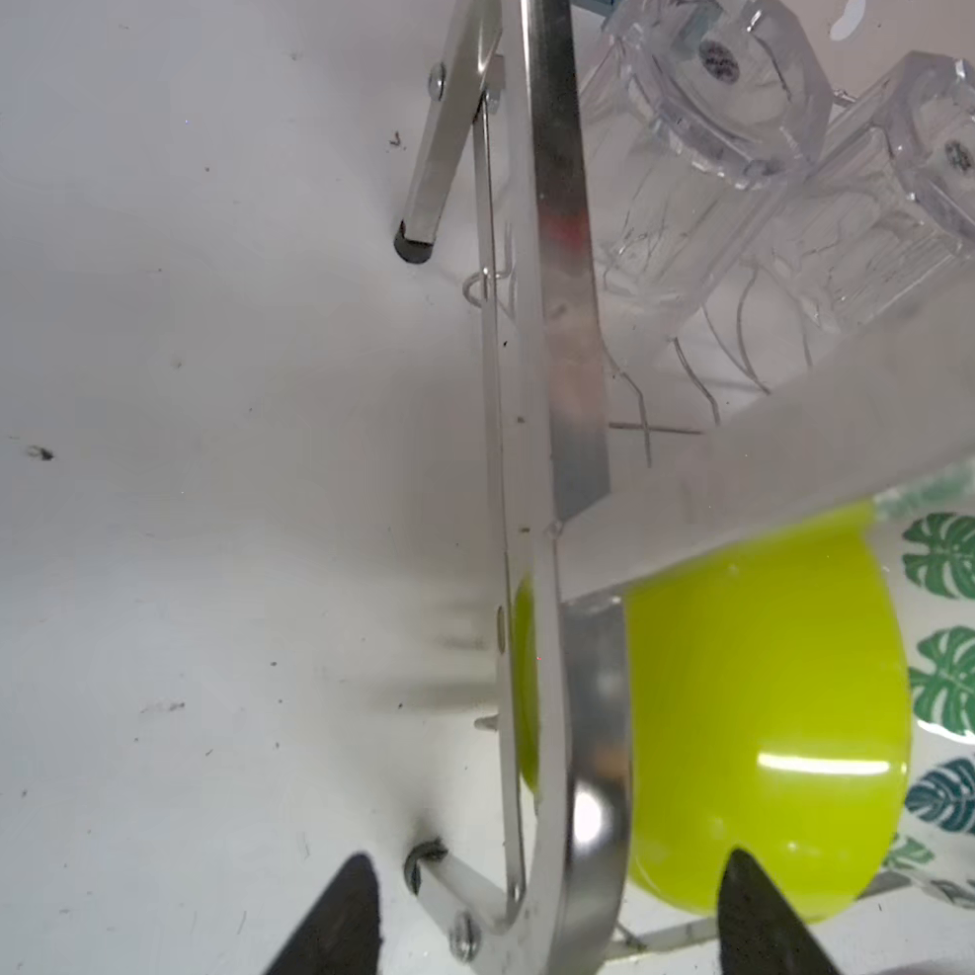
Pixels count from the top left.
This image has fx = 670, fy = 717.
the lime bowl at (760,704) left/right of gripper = right
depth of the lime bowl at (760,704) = 128 millimetres
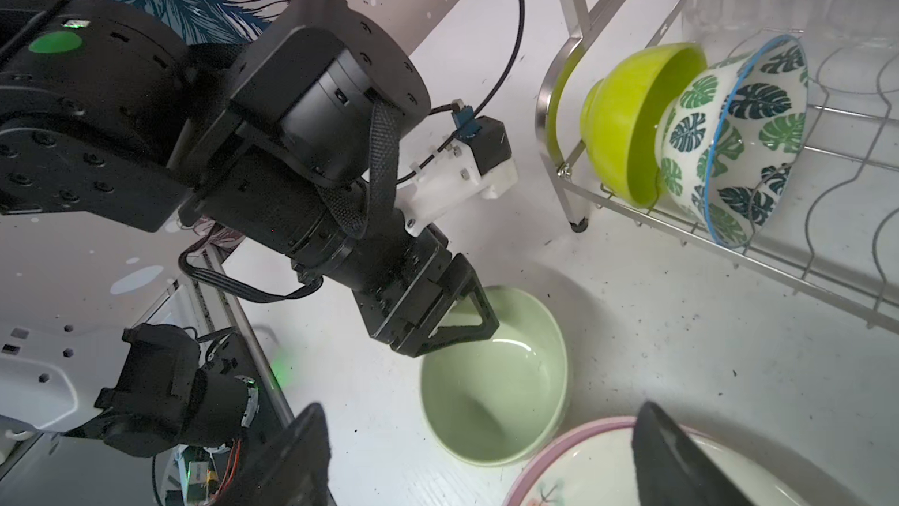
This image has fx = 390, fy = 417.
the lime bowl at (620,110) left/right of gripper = right
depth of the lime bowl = 250 millimetres
